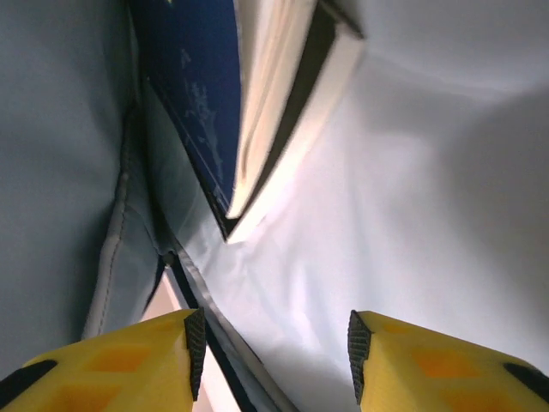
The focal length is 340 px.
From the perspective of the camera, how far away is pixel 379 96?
0.119 m

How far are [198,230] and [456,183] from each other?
0.187m

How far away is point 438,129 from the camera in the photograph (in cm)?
10.5

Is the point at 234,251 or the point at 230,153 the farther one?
the point at 234,251

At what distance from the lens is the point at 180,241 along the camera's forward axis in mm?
275

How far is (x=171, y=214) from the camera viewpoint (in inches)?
10.89

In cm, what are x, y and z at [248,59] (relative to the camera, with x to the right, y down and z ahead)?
(-0.9, -5.5, 12.7)

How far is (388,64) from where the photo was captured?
11.3cm

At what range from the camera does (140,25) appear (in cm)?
23.2

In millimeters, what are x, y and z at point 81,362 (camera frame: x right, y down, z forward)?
(-36, 30, 63)

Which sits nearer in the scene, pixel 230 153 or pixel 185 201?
pixel 230 153

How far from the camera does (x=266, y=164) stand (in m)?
0.163

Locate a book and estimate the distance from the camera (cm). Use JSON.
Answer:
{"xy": [274, 94], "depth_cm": 13.6}

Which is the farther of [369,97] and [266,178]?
[266,178]

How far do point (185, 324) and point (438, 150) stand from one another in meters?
0.091

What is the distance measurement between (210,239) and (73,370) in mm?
183

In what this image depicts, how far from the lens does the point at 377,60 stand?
0.115 m
